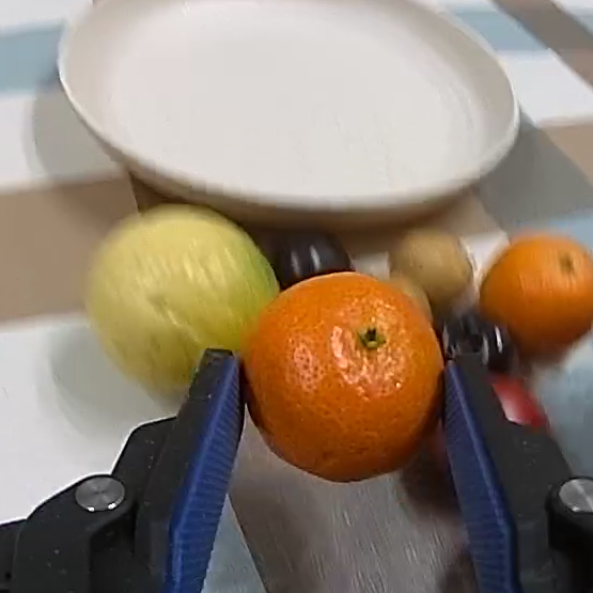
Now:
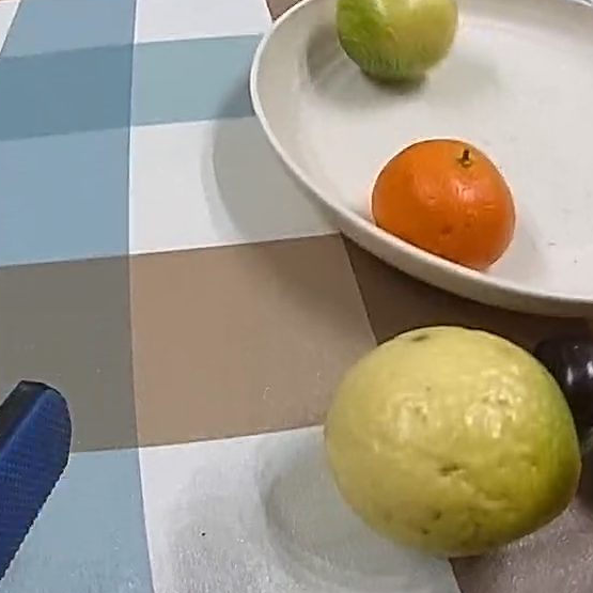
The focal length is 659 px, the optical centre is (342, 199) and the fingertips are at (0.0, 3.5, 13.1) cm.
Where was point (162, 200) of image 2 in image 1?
out of view
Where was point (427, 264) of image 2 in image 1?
[190, 185]
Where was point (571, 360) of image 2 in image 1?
[297, 253]
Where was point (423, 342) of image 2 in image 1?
[153, 221]
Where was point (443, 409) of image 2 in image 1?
[157, 262]
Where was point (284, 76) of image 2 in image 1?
[91, 51]
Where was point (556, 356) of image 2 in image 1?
[284, 250]
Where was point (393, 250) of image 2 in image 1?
[164, 178]
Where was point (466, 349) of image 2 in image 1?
[183, 224]
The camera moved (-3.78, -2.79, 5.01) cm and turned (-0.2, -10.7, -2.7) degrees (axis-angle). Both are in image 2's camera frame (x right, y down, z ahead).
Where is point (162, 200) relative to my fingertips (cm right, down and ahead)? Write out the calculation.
Match in image 1: out of view, so can't triangulate
Depth by eye: about 23.5 cm
Right of the camera: about -6.6 cm
Down from the camera: about 0.0 cm
From the fingertips = (right, down, depth) - fingertips = (-6.6, 0.0, 23.5) - (0.0, 3.5, 13.1) = (-6.6, -3.5, 10.4) cm
Is that point where the fingertips would close? no
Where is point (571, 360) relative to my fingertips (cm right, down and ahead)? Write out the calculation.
Match in image 1: (297, 253)
Lens distortion: too large to triangulate
Depth by eye: about 17.3 cm
Right of the camera: about 6.4 cm
Down from the camera: about 4.5 cm
From the fingertips = (right, down, depth) - fingertips = (6.4, 4.5, 17.3) - (0.0, 3.5, 13.1) = (6.4, 1.0, 4.2) cm
Is that point where the fingertips would close? no
